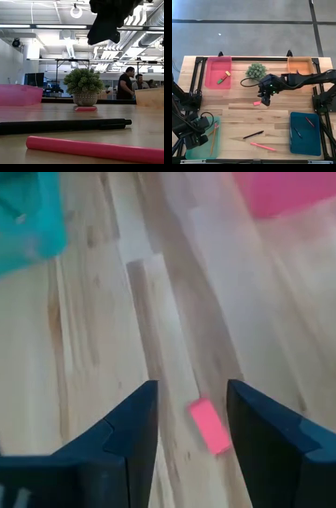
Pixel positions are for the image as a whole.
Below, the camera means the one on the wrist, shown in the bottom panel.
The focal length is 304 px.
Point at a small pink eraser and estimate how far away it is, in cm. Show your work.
Location: (208, 426)
Edge pixels: (196, 400), (224, 452)
Apparent span = √((224 − 196)² + (452 − 400)²) = 59 px
Physical span ≈ 5.1 cm
Distance from the camera = focal length × physical span ÷ apparent span = 304 × 5.1 ÷ 59 = 26.3 cm
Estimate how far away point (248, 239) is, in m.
0.34
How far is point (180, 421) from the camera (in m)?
0.28
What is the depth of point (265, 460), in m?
0.07
